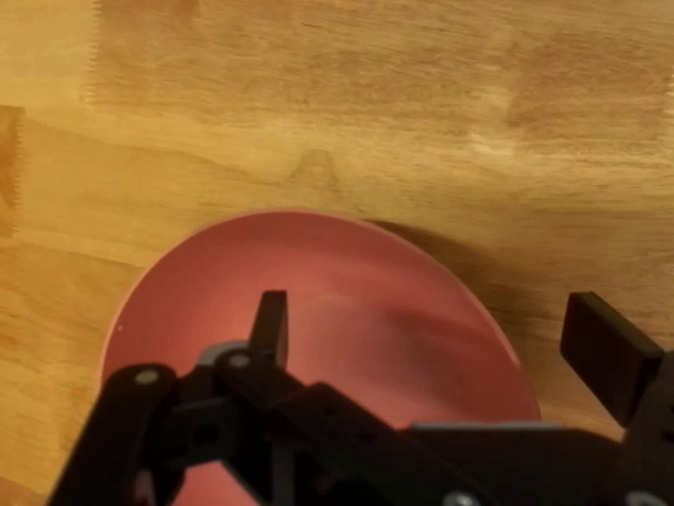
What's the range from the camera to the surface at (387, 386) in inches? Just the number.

9.5

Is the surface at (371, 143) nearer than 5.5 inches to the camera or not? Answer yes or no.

No.

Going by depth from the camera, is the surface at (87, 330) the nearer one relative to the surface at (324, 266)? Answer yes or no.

No.

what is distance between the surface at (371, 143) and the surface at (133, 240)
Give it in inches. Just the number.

5.7

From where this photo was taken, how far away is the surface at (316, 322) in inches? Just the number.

9.9

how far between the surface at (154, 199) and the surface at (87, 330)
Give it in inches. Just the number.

3.6

